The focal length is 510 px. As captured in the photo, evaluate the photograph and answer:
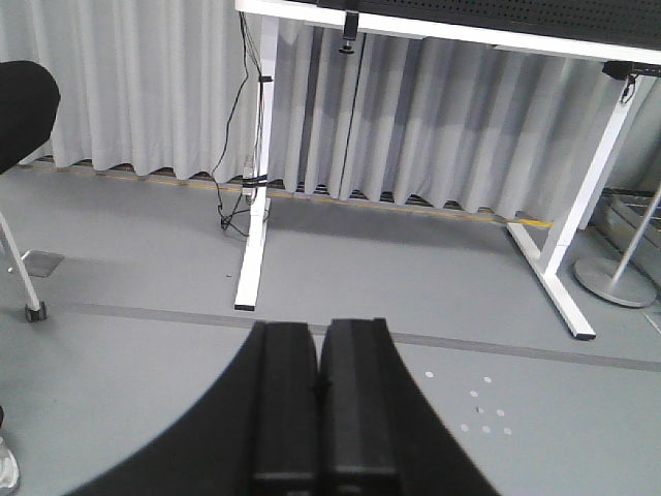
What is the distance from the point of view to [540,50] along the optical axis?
119.8 centimetres

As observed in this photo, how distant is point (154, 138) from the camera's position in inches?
81.68

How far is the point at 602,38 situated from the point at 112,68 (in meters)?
1.654

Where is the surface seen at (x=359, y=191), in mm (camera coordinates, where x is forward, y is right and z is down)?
(2195, 178, -145)

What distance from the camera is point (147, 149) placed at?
2066 mm

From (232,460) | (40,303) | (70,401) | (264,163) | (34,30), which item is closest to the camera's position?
(232,460)

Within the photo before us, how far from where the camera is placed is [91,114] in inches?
77.51

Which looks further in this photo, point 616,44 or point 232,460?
point 616,44

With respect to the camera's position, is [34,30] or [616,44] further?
[34,30]

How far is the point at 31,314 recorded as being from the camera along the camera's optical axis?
4.360ft

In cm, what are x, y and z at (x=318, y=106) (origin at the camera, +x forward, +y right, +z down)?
(193.8, 0.0, -45.1)

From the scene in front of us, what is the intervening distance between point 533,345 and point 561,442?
346 millimetres

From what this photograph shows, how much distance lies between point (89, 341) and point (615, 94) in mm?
1621

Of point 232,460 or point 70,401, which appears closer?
point 232,460

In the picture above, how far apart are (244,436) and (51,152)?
2.314 meters

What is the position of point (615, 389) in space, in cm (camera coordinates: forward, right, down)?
(141.5, 81.9, 45.4)

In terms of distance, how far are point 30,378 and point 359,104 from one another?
138.2 centimetres

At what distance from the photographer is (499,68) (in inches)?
75.11

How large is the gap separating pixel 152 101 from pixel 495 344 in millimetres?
1517

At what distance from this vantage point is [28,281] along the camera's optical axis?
4.183 feet

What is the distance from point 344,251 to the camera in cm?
184.9

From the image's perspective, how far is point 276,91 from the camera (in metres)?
1.960

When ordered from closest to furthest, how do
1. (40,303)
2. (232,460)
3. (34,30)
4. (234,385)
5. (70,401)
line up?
(232,460), (234,385), (70,401), (40,303), (34,30)
